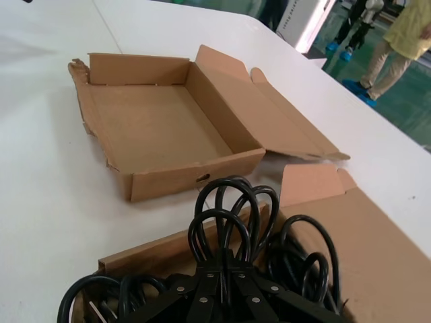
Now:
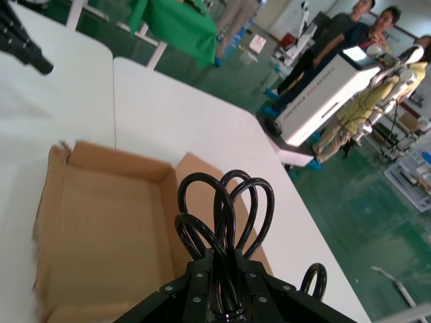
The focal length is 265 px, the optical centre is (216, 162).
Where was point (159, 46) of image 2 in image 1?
out of view
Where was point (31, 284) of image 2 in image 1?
[103, 177]
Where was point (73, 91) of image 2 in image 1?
[65, 27]
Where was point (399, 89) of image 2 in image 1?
out of view
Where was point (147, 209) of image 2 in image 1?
[183, 107]
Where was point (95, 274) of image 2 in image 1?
[157, 163]
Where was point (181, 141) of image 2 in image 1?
[190, 50]
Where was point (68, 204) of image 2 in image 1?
[106, 114]
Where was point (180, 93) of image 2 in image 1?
[170, 12]
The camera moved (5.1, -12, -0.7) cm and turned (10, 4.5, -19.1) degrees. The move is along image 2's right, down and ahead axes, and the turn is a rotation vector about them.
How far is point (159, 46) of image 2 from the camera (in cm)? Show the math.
In image 1: out of view, so can't triangulate
Estimated depth ≈ 180.3 cm
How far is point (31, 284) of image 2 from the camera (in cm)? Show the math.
In image 1: (103, 177)
Lens distortion: small
Without the rotation = (103, 177) rotated by (-10, -4.5, 19.1) degrees = (70, 181)
Shift in y = 181 - 284 = -103 px
Pixels from centre = 181 - 162 = 19 px
Depth = (focal length × move down - pixels from centre × move ahead) / shift = (265 × (-12) - 19 × (-0.7)) / (-103) = (-3180 - (-13.3)) / (-103) = -3166.7 / (-103) = 30.7 cm
